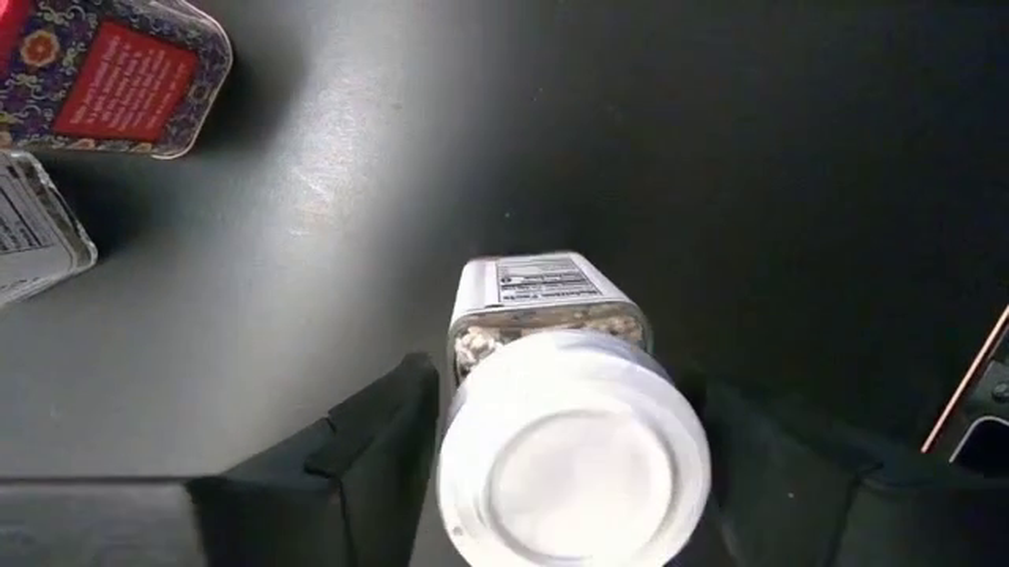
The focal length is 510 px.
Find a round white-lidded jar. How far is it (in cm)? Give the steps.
Pixel: (576, 462)
Endpoints: (442, 448), (707, 448)
Span in pixels = 707 - 442 = 265 px
Real span ≈ 4.0 cm
Depth = focal length * real span / span in pixels = 510 * 4.0 / 265 = 7.7 cm
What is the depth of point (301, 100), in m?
0.150
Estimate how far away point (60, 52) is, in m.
0.099
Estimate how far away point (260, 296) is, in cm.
16.5
